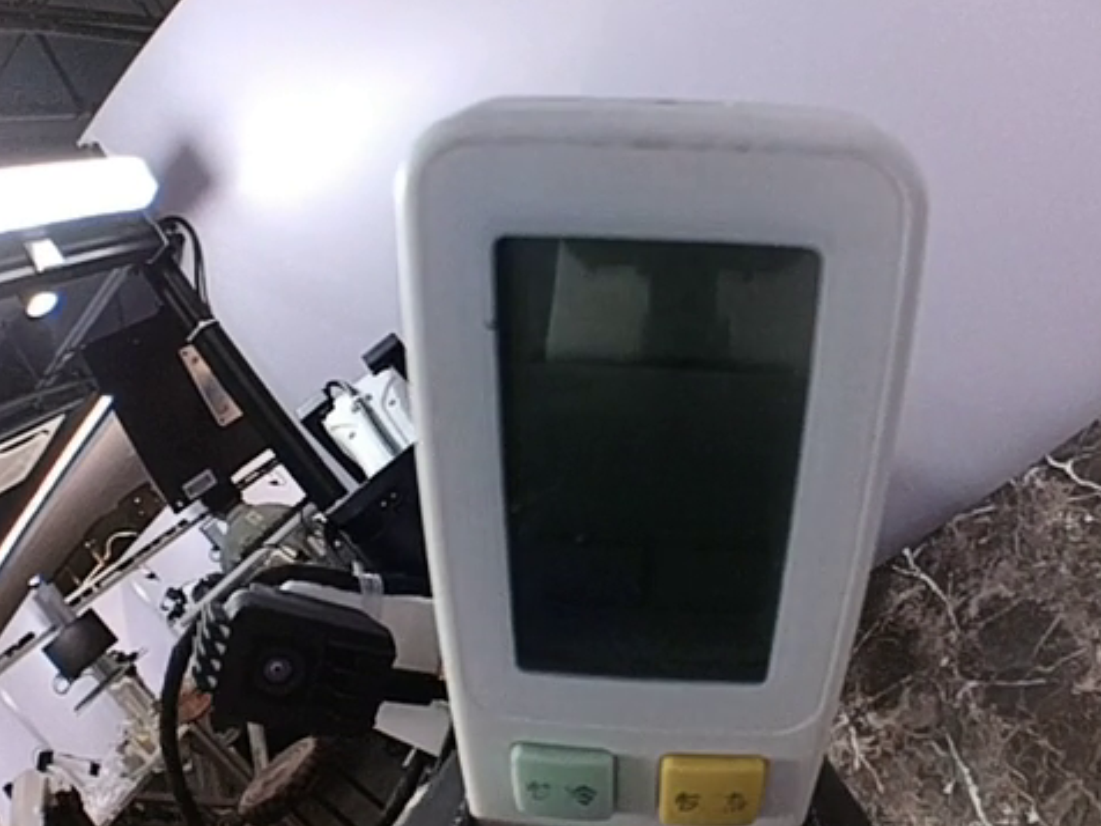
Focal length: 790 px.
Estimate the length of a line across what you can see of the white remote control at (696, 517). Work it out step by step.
Actual size ~ 3.7 cm
Edge pixels: (426, 517), (880, 517)
Apparent size = 880 - 426 = 454 px
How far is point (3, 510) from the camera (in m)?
3.792
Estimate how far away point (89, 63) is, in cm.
244.7
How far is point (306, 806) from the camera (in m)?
1.709
